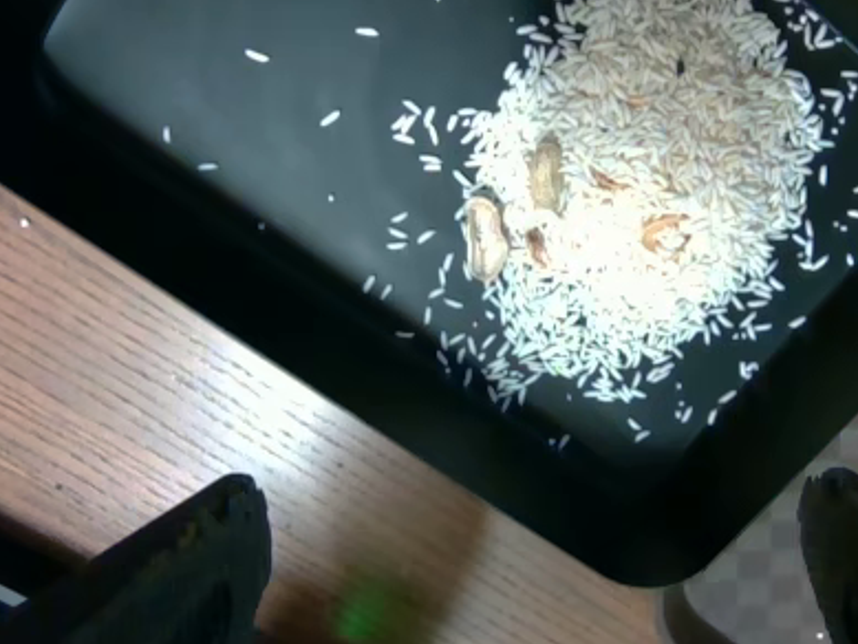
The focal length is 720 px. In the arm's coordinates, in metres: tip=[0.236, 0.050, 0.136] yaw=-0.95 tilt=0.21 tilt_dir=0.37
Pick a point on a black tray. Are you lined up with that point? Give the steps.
Black tray: pixel (51, 67)
Spot straight below the gripper: (506, 249)
Offset right in the image ≈ -0.138 m
Offset up in the image ≈ 0.056 m
Image right, in the arm's axes = (cos(yaw), sin(yaw)) = (cos(-0.95), sin(-0.95)) = (0.582, -0.813)
Image up, in the arm's axes = (-sin(yaw), cos(yaw)) = (0.813, 0.582)
Move = offset right × image right + offset up × image up = -0.138 × (0.582, -0.813) + 0.056 × (0.813, 0.582) = (-0.035, 0.145) m
New position = tip + move = (0.236, 0.050) + (-0.035, 0.145) = (0.201, 0.195) m
Length of the move = √((-0.035)² + 0.145²) = 0.149 m
Lined up (within 0.02 m)? 0.149 ≥ 0.02, so no
